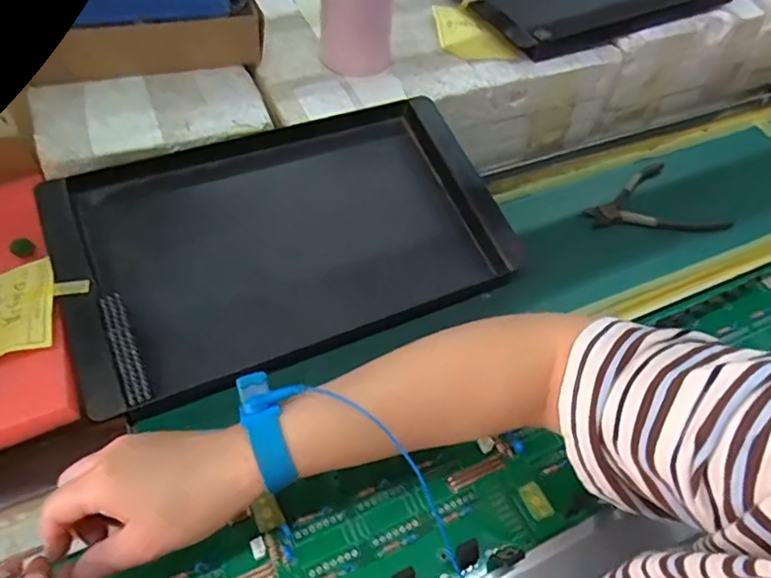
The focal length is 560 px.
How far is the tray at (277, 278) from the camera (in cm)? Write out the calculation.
Edges: (61, 306), (500, 207)
True size across the line of sight ≈ 40.7 cm
Size in the image = √((500 - 61)² + (306 - 207)²) = 450 px
Depth = focal length × true size / size in the image = 560 × 40.7 / 450 = 50.6 cm
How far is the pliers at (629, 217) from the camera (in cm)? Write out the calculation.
Edges: (582, 215), (733, 222)
True size across the line of sight ≈ 16.2 cm
Size in the image = √((733 - 582)² + (222 - 215)²) = 151 px
Depth = focal length × true size / size in the image = 560 × 16.2 / 151 = 60.1 cm
